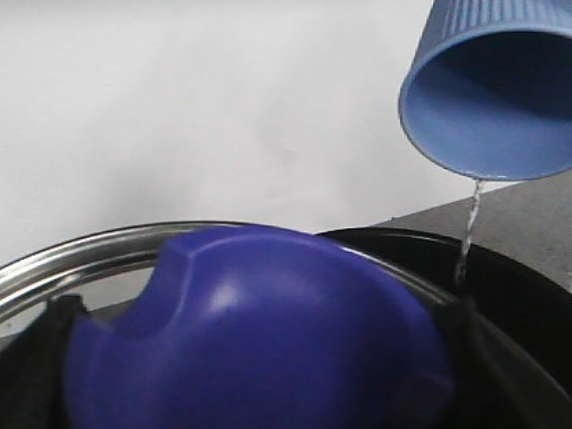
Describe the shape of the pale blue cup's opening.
round
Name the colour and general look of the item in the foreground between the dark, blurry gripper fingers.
a glossy, rounded dark blue object
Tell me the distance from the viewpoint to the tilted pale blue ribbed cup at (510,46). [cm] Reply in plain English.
It's roughly 31.7cm from the lens.
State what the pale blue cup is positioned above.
The pale blue cup is above a dark, round-rimmed container.
